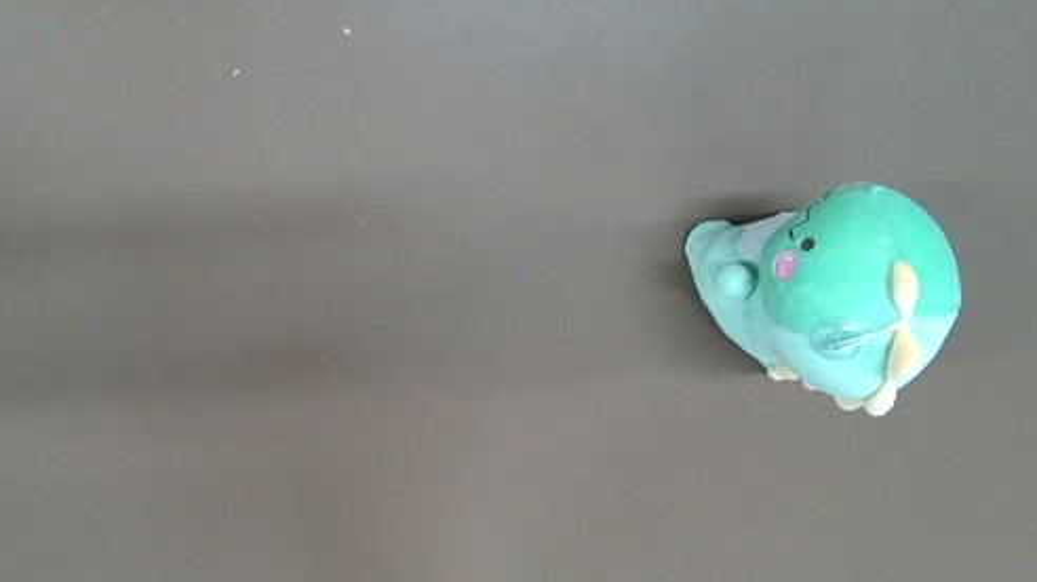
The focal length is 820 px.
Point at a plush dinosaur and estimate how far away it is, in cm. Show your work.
Pixel: (837, 294)
Opposite edges: (807, 206), (860, 406)
Size in the image = sqrt((860 - 807)**2 + (406 - 206)**2) = 207 px
Actual size ~ 12.1 cm
Depth = focal length * actual size / size in the image = 820 * 12.1 / 207 = 47.9 cm
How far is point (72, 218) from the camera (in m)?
0.607
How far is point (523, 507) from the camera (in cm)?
67.5
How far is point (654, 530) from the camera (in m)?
0.681
